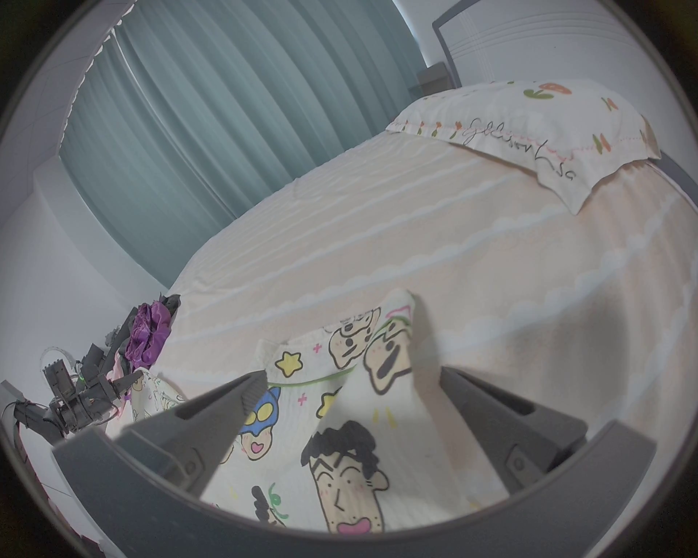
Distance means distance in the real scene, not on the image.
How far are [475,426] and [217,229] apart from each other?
177.3cm

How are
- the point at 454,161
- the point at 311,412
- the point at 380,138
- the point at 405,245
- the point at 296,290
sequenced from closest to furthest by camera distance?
the point at 311,412 < the point at 405,245 < the point at 296,290 < the point at 454,161 < the point at 380,138

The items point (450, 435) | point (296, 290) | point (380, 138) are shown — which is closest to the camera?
point (450, 435)

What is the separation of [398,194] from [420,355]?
224 millimetres

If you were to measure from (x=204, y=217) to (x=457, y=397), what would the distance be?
1.788 m

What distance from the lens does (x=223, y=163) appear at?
1.013 m

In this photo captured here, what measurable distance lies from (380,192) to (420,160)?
0.119 m

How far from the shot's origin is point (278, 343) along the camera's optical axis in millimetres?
171

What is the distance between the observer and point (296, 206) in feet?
1.555

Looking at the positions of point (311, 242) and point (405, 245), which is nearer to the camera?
point (405, 245)

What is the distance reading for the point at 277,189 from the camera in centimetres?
119.0

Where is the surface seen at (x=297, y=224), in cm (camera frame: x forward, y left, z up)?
(36.9, 10.5, 11.2)

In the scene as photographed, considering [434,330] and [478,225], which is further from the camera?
[478,225]

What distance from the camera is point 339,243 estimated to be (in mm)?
237

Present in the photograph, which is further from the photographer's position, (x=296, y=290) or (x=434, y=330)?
(x=296, y=290)

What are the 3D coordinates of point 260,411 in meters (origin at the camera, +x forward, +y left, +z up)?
(0.127, 0.074, -0.110)

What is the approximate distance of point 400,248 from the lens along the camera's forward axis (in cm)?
17.8

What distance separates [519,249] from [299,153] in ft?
4.261

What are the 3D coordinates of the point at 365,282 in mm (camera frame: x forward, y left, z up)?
(171, -16, -2)

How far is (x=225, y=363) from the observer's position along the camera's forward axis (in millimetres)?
188

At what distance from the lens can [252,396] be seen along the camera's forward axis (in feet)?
0.245

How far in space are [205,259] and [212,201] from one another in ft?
2.546

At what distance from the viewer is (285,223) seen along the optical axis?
1.388 feet
